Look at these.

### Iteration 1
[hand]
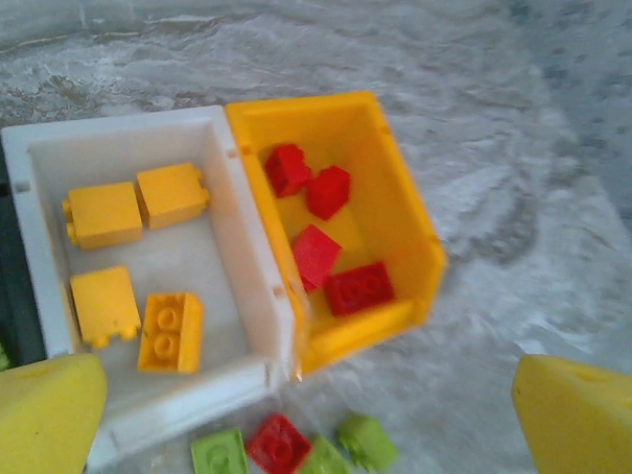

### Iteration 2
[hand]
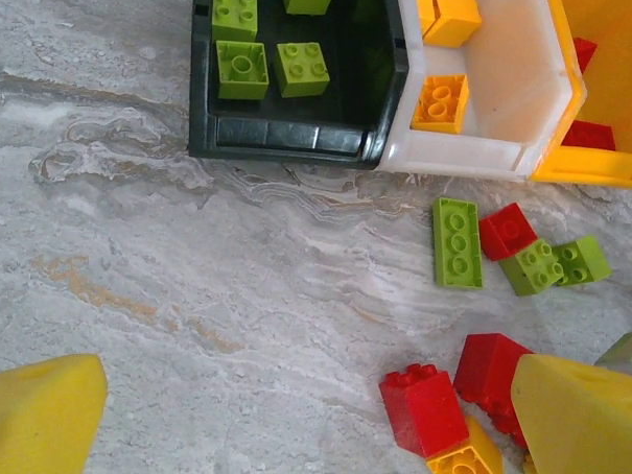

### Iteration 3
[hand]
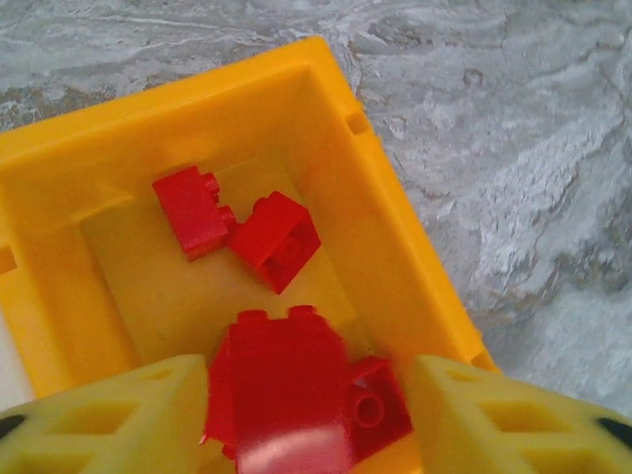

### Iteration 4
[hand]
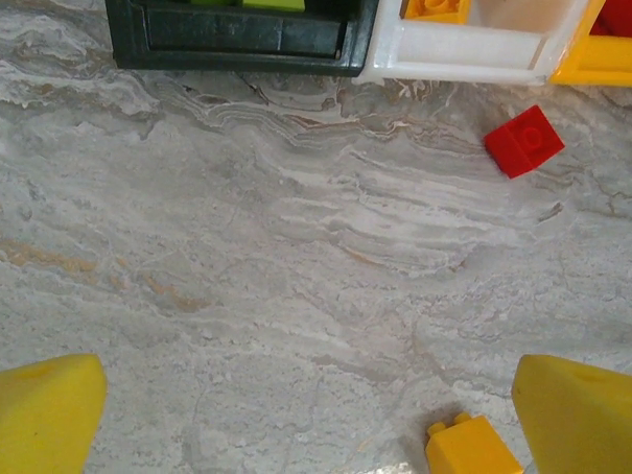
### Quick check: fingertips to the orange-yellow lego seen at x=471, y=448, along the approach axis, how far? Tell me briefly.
About 0.062 metres, forward only.

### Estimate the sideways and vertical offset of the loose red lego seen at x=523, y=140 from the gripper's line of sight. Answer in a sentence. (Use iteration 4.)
That's 0.128 metres right and 0.012 metres up.

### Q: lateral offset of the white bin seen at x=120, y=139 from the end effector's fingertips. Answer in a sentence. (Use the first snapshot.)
I'd say 0.111 metres left.

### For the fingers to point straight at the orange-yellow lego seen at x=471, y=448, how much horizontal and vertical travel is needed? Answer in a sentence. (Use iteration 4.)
You'd go 0.079 metres right and 0.110 metres down.

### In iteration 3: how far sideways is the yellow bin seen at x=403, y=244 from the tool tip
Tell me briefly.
Around 0.031 metres right.

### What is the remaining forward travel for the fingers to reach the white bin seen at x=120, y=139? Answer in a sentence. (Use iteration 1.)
That'd be 0.168 metres.

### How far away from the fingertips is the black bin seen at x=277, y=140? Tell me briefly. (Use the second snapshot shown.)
0.176 metres away.

